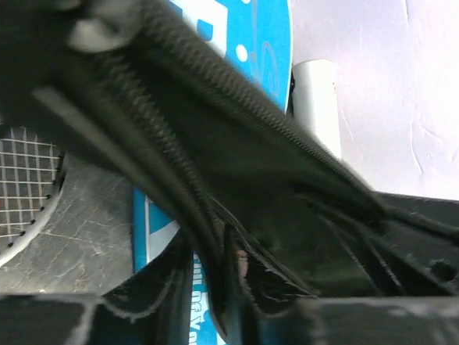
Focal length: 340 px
- In a straight line, how far is the blue cover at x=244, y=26 from the fingertips? Answer in a sentence.
- The blue cover is located 32.9 cm from the end effector's fingertips.
